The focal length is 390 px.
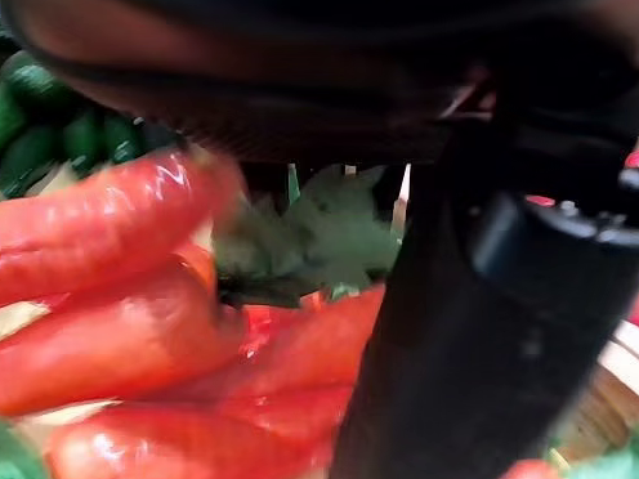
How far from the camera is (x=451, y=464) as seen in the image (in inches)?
2.82

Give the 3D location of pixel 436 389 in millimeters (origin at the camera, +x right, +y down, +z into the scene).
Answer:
(20, 26, 66)

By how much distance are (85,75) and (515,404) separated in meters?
0.083

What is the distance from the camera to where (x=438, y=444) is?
0.071 meters

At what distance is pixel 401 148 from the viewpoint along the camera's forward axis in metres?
0.069

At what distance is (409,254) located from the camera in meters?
0.066

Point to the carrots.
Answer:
(98, 356)

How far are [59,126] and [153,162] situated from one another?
0.944 ft

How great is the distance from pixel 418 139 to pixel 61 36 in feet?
0.168

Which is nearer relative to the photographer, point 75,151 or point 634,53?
point 634,53

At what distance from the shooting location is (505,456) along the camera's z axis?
0.221 feet

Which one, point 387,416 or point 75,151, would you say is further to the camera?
point 75,151

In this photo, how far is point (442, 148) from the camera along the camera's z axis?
0.206 ft

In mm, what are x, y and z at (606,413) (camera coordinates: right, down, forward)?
(97, 59, 123)

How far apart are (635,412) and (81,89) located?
0.166 meters

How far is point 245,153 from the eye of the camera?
77 millimetres

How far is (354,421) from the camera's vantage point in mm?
82

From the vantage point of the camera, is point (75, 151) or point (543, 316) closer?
point (543, 316)
